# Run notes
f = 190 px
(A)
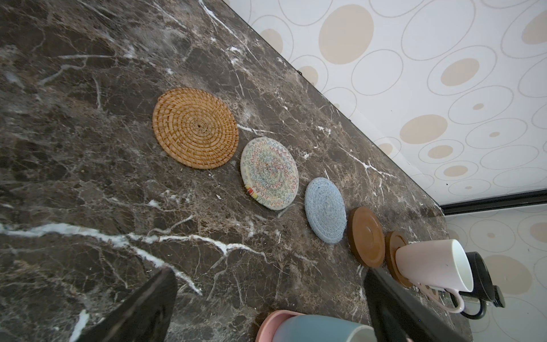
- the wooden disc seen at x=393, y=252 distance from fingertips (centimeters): 43.7
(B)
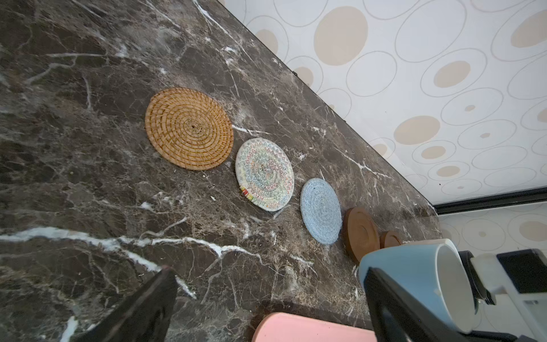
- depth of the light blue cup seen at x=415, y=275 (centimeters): 21.8
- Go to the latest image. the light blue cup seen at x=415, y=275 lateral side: right
